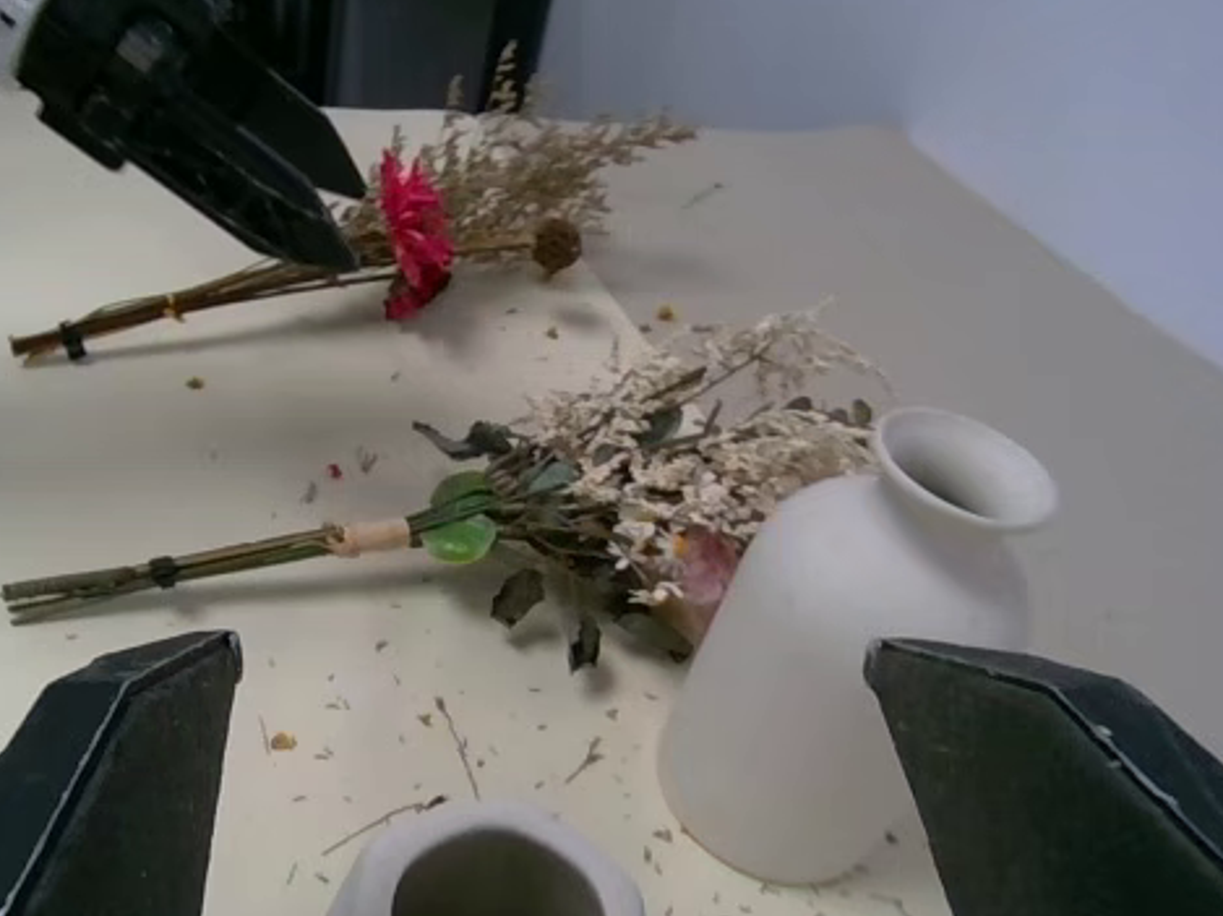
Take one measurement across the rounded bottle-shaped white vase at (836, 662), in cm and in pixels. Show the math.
Actual span ~ 14.7 cm
Opposite edges: (704, 843), (1002, 437)
Apparent span = sqrt((1002 - 704)**2 + (843 - 437)**2) = 504 px
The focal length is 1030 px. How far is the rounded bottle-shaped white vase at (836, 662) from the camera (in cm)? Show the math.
Distance from the camera = focal length * actual span / apparent span = 1030 * 14.7 / 504 = 30.0 cm
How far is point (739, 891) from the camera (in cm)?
31.7
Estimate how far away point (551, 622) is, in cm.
38.4
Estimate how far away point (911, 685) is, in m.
0.097
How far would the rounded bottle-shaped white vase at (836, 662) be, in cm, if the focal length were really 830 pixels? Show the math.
Distance from the camera = focal length * actual span / apparent span = 830 * 14.7 / 504 = 24.2 cm
